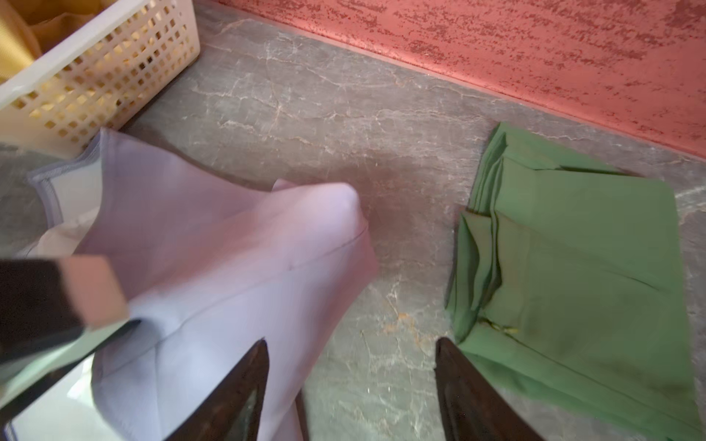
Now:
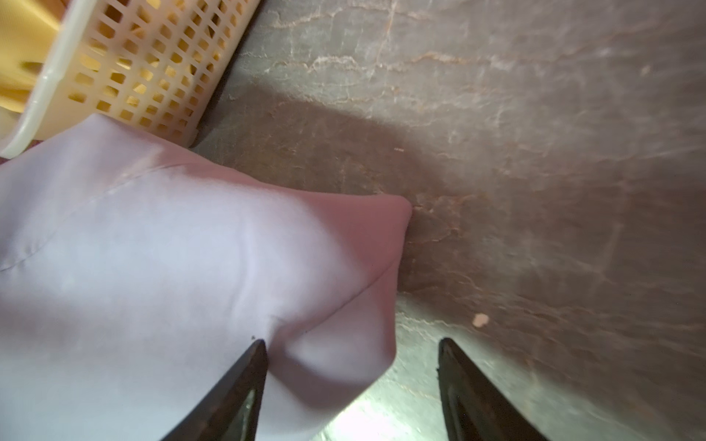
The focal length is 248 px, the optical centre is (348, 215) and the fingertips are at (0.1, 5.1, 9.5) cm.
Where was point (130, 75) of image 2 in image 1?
[68, 98]
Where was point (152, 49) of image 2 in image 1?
[94, 84]
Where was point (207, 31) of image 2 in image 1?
[138, 81]
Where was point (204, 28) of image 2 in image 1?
[137, 79]
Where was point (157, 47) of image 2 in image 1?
[98, 84]
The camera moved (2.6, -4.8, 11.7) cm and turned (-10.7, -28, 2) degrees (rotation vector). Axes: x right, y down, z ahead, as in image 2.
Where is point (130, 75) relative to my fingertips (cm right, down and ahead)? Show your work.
Match in image 1: (68, 98)
Lens distortion: small
Corrected for the turn = (68, 98) rotated by (10.7, 28, -2) degrees = (241, 90)
Disparity in x = 241 − 130 = 111 px
Pixels from centre = 241 − 348 = -107 px
Depth = (focal length × move right − pixels from centre × move ahead) ÷ disparity = (248 × 2.6 − (-107) × 11.7) ÷ 111 = (644.8 − (-1251.9)) ÷ 111 = 1896.7 ÷ 111 = 17.1 cm
Right of the camera ≈ -15.1 cm
Down from the camera ≈ -9.0 cm
Offset = (right, down, depth) − fingertips = (-15.1, -9.0, 17.1) − (0.1, 5.1, 9.5) = (-15.2, -14.1, 7.6) cm
Is that point where the fingertips would close? no
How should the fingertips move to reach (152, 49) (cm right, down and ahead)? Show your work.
Match in image 1: (94, 84)
Lens distortion: small
Corrected for the turn = (94, 84) rotated by (10.7, 28, -2) degrees = (253, 74)
Disparity in x = 253 − 152 = 101 px
Pixels from centre = 253 − 348 = -95 px
Depth = (focal length × move right − pixels from centre × move ahead) ÷ disparity = (248 × 2.6 − (-95) × 11.7) ÷ 101 = (644.8 − (-1111.5)) ÷ 101 = 1756.3 ÷ 101 = 17.4 cm
Right of the camera ≈ -13.8 cm
Down from the camera ≈ -10.9 cm
Offset = (right, down, depth) − fingertips = (-13.8, -10.9, 17.4) − (0.1, 5.1, 9.5) = (-13.9, -16.0, 7.9) cm
Is that point where the fingertips would close? no
